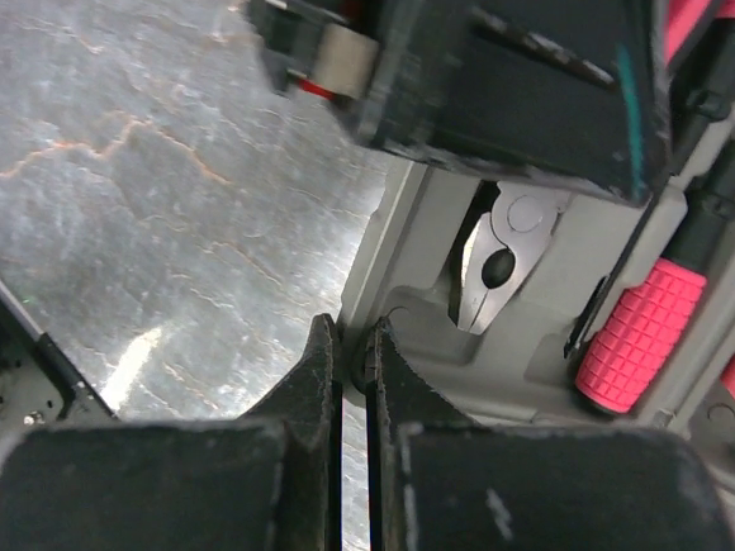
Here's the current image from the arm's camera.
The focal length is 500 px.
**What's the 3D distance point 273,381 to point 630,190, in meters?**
About 0.212 m, straight-line.

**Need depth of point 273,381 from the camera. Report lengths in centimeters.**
27.6 cm, roughly.

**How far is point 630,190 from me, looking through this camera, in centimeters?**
It's about 11.5 cm away.

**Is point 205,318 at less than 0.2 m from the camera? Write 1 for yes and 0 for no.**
0

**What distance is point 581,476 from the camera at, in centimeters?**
Close to 3.3 cm.

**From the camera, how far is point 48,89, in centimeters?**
About 31.4 cm from the camera.

